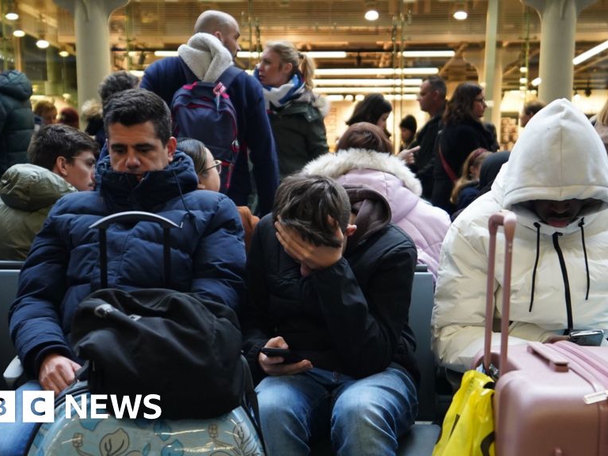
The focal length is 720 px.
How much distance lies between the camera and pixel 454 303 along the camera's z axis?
2.53 meters

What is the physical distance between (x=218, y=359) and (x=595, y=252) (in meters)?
1.45

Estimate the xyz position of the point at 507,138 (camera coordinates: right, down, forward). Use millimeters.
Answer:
(2991, -1312, 10544)

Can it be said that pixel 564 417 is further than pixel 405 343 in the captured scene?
No

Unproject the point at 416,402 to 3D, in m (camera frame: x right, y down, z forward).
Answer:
(0.39, 0.60, 2.46)

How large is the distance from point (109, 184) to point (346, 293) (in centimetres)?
96

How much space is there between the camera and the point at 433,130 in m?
6.55

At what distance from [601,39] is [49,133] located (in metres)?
9.04

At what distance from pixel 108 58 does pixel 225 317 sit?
364 inches

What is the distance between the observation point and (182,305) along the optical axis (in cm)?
194

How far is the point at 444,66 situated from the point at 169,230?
360 inches

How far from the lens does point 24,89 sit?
18.0 feet

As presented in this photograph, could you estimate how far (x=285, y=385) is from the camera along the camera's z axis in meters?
2.34

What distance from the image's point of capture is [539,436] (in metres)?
1.65

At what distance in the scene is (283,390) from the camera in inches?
90.7

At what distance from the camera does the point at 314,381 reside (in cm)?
242

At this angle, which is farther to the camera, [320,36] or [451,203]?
[320,36]

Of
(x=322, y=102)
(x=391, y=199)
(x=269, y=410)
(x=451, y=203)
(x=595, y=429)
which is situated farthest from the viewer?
(x=451, y=203)

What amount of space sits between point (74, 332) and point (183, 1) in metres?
9.78

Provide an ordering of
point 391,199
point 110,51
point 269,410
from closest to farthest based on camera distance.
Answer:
point 269,410
point 391,199
point 110,51

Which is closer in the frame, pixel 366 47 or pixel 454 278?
pixel 454 278

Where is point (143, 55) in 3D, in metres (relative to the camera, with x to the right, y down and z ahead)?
(-2.39, -2.58, 10.87)

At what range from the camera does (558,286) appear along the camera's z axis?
248 centimetres
